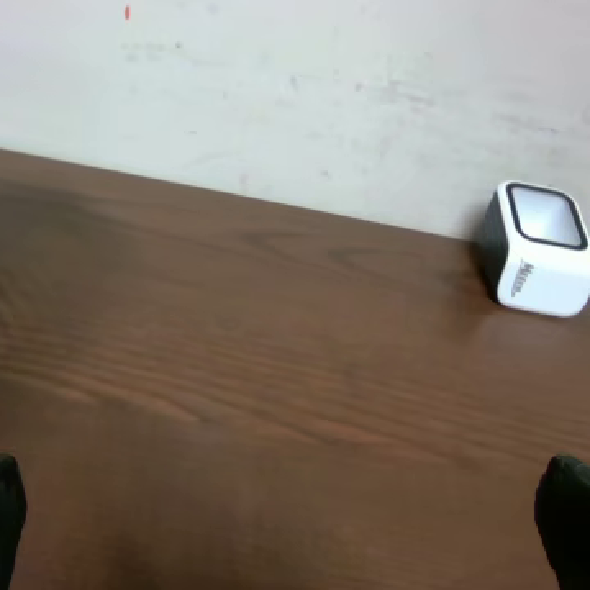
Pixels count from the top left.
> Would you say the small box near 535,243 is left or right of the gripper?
Right
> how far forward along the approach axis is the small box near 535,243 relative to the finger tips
14.4 inches
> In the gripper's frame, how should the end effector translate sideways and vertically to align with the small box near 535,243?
Right 8.8 inches and down 3.5 inches
